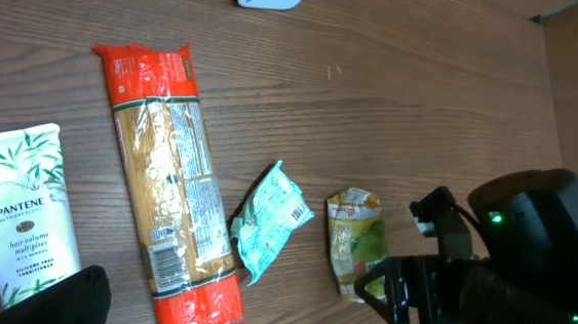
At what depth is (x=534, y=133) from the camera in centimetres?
76.3

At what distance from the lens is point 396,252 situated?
0.50 m

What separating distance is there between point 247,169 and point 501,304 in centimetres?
33.2

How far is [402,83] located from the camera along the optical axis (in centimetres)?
55.3

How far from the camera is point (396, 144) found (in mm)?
526

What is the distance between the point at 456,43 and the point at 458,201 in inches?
11.98

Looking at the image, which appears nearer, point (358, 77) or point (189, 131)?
point (189, 131)

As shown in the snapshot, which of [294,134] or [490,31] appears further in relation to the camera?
[490,31]

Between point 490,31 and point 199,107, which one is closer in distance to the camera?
point 199,107

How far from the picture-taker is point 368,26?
0.53 m

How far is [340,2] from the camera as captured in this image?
50.3 cm

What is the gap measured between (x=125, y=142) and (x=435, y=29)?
571mm

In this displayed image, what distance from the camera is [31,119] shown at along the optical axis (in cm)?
28.9

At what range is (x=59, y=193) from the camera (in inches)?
10.86

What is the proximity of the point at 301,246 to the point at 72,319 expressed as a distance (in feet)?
1.15

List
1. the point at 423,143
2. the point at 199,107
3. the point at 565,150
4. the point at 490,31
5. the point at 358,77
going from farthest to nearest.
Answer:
the point at 565,150 → the point at 490,31 → the point at 423,143 → the point at 358,77 → the point at 199,107

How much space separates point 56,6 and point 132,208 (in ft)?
0.68

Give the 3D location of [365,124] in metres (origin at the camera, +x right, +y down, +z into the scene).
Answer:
(0.113, -0.055, 0.498)

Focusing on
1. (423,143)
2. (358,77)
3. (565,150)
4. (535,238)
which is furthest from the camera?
(565,150)

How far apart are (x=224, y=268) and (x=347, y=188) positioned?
0.21 metres

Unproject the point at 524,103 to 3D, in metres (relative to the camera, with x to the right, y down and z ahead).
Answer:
(0.527, -0.132, 0.758)

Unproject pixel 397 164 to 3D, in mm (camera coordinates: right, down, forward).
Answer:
(168, 4, 522)

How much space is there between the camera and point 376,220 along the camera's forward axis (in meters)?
0.43
